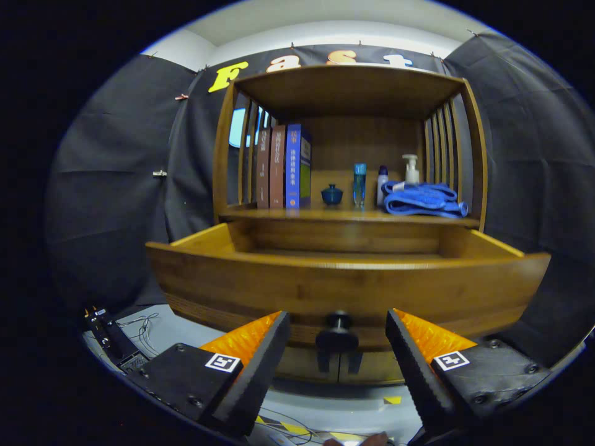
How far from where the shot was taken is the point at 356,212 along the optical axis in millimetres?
430

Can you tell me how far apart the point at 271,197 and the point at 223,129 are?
10.08 inches

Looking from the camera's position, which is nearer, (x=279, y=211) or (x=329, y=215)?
(x=329, y=215)

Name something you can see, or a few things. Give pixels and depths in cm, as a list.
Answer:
- black knob (337, 331): 14.7 cm
- small dark blue lidded pot (331, 195): 56.8 cm
- worktop (286, 214): 40.5 cm
- folded blue cloth (424, 200): 33.9 cm
- drawer (347, 288): 16.7 cm
- pump bottle (411, 168): 51.1 cm

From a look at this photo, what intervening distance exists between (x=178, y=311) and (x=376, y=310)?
0.281 meters

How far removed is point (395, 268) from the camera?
0.153m

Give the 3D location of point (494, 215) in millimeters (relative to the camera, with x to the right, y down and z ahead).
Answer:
(882, -53, 601)

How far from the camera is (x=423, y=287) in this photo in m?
0.149

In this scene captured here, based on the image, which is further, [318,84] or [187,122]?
[187,122]

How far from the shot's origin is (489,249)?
20.7cm

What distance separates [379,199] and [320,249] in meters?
0.260

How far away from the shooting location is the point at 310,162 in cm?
64.7

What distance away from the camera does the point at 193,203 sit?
1.169 metres

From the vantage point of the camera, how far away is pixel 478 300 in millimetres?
135

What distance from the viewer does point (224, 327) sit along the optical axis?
0.220 meters

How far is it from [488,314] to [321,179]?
2.068 ft

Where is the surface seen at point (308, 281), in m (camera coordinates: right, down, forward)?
(0.008, 0.060, 0.175)

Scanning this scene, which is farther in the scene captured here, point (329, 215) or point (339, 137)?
point (339, 137)
